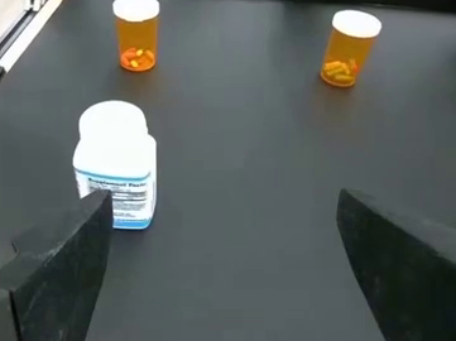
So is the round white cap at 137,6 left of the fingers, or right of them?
Should be left.

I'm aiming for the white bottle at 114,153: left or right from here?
Left for the white bottle at 114,153.

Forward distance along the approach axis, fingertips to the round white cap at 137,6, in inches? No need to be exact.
13 in.

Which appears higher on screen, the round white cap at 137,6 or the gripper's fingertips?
In the photo, the round white cap at 137,6 appears higher than the gripper's fingertips.

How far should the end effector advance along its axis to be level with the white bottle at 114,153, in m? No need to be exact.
Something like 0.13 m.

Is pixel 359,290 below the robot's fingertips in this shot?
Yes.

